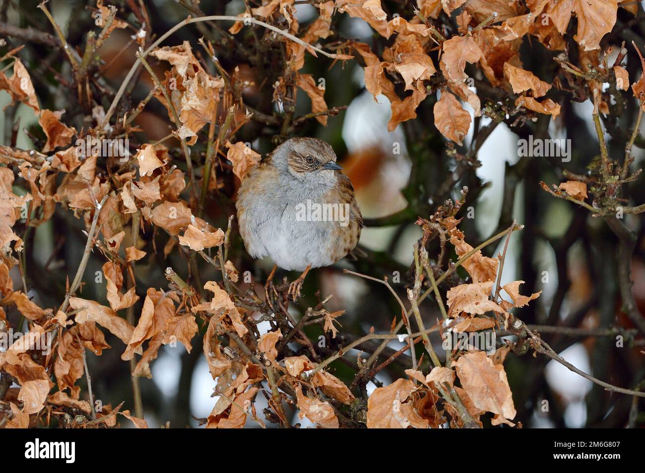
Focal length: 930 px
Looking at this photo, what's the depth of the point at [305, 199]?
21.4 inches.

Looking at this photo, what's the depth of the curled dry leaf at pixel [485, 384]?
16.6 inches.

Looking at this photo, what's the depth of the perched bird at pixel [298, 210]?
21.2 inches.

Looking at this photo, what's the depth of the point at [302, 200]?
21.4 inches.

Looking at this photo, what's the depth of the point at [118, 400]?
24.2 inches.

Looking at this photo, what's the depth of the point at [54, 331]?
18.9 inches.

